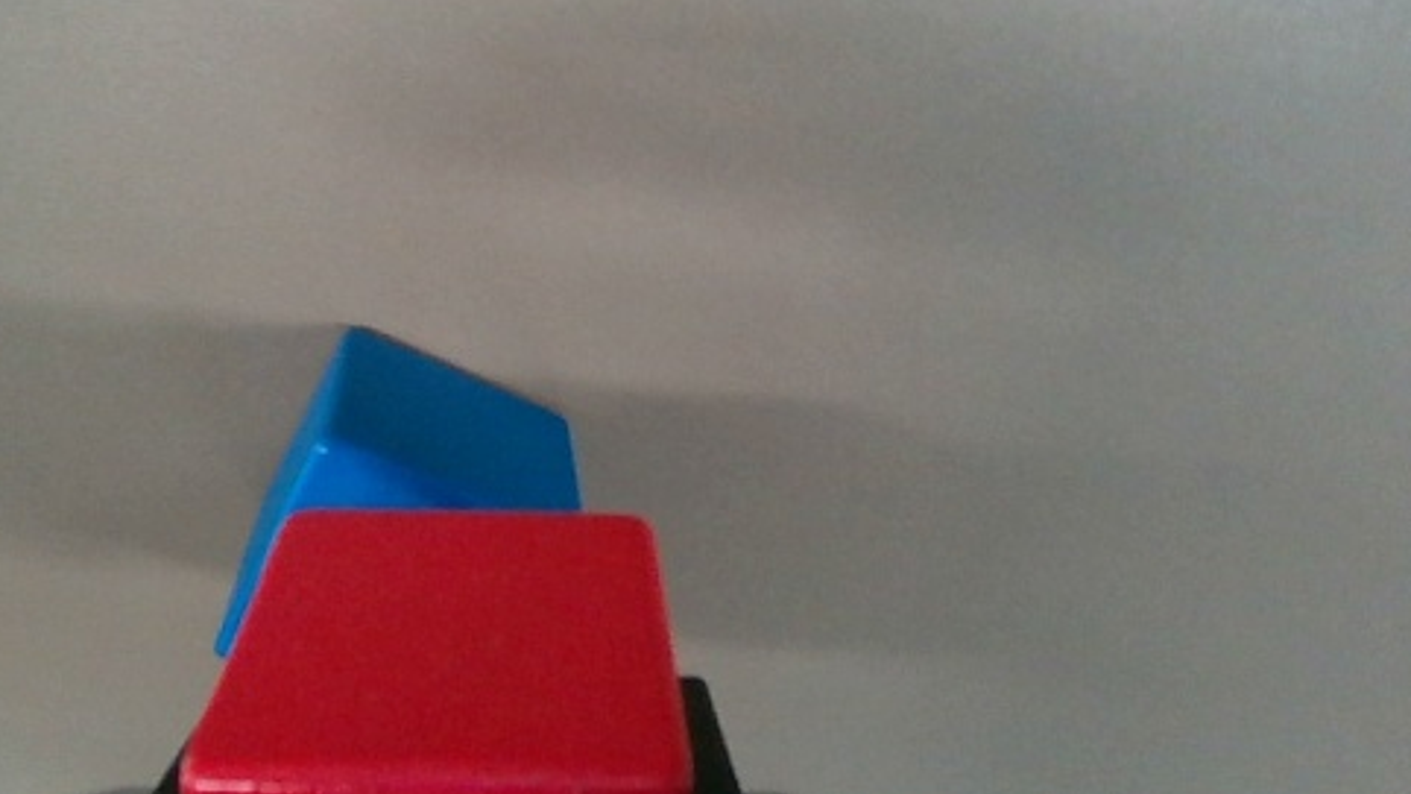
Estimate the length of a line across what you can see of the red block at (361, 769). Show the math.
Real span ≈ 5.0 cm
Opposite edges: (182, 769), (689, 769)
Span in pixels = 689 − 182 = 507 px
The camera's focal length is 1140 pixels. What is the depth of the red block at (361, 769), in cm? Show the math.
Depth = focal length × real span ÷ span in pixels = 1140 × 5.0 ÷ 507 = 11.2 cm
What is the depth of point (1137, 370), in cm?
24.0
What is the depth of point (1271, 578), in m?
0.26
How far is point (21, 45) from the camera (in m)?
0.20
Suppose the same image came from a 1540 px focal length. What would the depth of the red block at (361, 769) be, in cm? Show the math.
Depth = focal length × real span ÷ span in pixels = 1540 × 5.0 ÷ 507 = 15.2 cm
